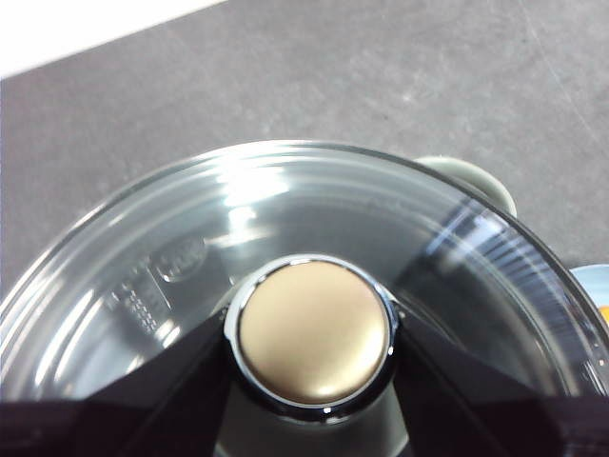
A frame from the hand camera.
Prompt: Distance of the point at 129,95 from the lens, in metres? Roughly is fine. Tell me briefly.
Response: The point at 129,95 lies at roughly 0.46 metres from the camera.

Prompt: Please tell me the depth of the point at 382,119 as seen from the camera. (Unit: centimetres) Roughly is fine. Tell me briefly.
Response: The point at 382,119 sits 44 centimetres from the camera.

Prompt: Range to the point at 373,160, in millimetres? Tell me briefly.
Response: The estimated depth of the point at 373,160 from the camera is 188 millimetres.

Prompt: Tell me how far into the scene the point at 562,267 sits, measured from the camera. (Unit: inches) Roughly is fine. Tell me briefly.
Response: The point at 562,267 is at a depth of 6 inches.

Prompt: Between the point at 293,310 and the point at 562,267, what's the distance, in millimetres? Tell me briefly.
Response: The 3D distance between the point at 293,310 and the point at 562,267 comes to 117 millimetres.

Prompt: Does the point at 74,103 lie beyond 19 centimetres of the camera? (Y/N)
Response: Y

